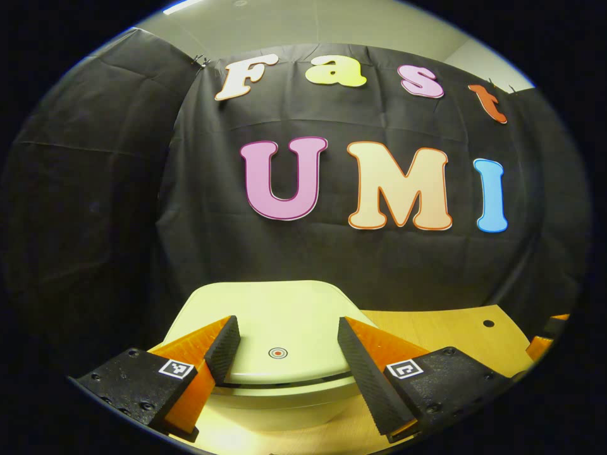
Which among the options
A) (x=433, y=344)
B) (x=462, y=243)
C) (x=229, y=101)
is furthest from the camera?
(x=229, y=101)

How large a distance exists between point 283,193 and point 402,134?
0.450 metres

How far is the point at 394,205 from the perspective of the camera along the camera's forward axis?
557 mm

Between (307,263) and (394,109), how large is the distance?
0.681 meters

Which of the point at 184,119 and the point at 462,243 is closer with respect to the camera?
the point at 462,243

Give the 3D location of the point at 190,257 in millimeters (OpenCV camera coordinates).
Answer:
(-465, 141, 734)

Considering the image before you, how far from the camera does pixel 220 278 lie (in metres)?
0.805

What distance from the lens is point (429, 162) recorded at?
1.694ft

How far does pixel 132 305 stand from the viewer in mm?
518

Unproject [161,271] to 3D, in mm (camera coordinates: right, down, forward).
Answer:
(-615, 218, 703)

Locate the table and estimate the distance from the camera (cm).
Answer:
(443, 328), 50.2 cm

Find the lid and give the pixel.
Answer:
[279,316]

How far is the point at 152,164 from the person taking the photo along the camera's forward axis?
0.575 meters

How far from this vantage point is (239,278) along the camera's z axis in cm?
77.2

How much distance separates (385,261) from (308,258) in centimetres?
25.2

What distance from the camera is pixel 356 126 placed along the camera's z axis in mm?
552

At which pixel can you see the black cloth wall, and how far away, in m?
(329,265), 0.651 m

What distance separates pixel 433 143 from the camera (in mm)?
507

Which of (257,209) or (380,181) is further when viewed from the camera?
(257,209)

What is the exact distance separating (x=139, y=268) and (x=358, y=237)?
2.672 ft
